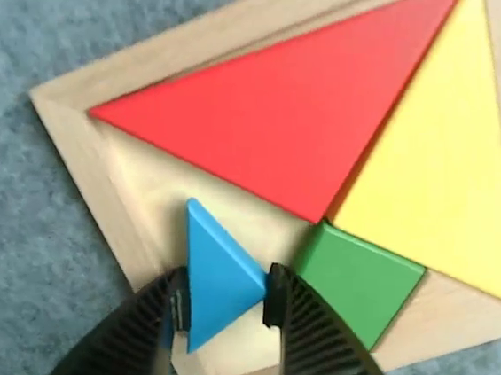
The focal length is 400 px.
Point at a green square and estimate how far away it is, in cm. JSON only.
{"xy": [354, 279], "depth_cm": 11.9}
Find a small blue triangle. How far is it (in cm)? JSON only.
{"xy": [215, 276], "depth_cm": 11.2}
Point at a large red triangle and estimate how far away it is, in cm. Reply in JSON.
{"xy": [287, 115], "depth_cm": 10.2}
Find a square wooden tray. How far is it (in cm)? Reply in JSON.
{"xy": [92, 181], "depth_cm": 10.8}
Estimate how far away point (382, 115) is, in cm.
10.3
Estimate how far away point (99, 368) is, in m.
0.082
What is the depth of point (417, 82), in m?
0.100
